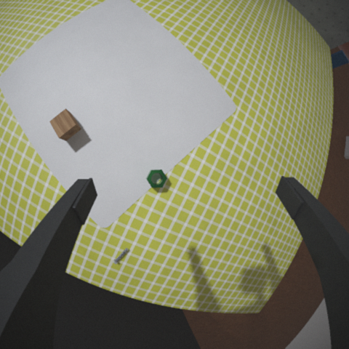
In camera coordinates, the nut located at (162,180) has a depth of 25.0 centimeters.
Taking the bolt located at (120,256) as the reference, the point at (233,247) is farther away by 5.8 centimeters.
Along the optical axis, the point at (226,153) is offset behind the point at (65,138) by 7.5 centimeters.
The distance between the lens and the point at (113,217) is 24.7 centimeters.
